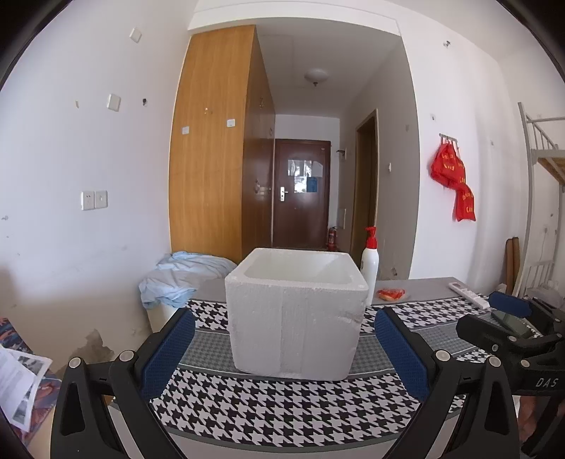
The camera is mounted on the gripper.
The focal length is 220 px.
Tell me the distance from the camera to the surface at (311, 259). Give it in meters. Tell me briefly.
About 0.40 meters.
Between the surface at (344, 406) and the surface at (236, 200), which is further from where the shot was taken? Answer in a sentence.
The surface at (236, 200) is the farther one.
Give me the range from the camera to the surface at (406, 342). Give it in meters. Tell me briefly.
Maybe 0.08 meters.
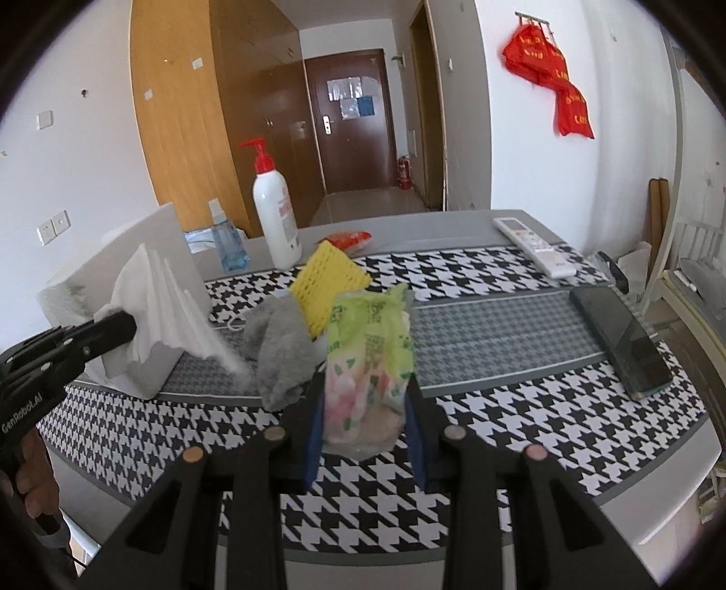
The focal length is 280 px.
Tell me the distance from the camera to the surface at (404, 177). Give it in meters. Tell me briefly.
About 3.35 meters.
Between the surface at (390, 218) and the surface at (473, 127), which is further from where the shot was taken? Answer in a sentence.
The surface at (473, 127) is the farther one.
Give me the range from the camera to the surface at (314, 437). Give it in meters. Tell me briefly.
Maybe 0.08 meters.
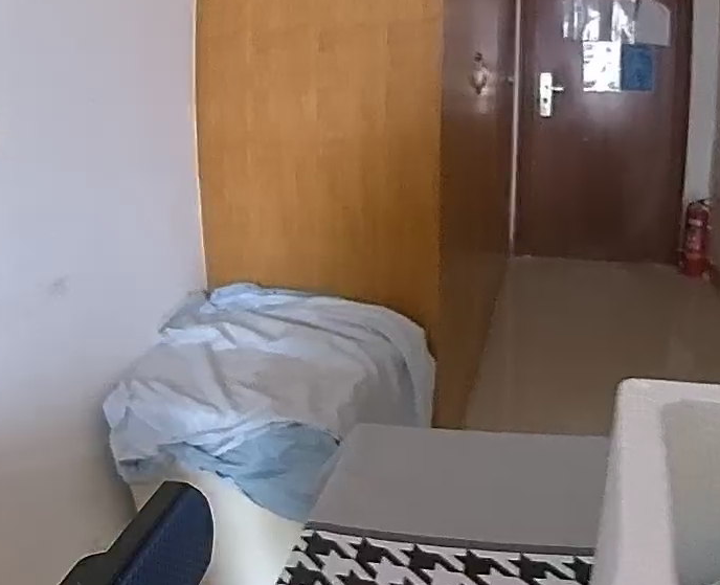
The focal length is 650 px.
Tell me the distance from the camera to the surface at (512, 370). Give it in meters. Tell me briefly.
About 2.39 meters.
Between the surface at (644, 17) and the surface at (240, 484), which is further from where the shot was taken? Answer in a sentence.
The surface at (644, 17) is the farther one.
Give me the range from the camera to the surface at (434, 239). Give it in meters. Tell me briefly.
Maybe 1.42 meters.
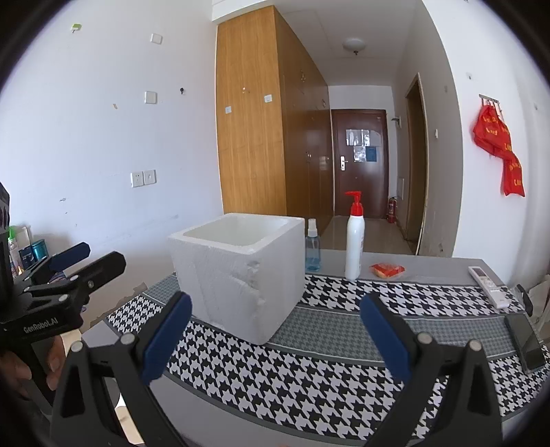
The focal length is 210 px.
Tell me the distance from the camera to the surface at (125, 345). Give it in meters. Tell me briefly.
About 0.06 meters.
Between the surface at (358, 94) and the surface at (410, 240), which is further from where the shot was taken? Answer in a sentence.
The surface at (358, 94) is the farther one.
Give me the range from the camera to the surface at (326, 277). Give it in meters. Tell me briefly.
Maybe 0.49 meters.
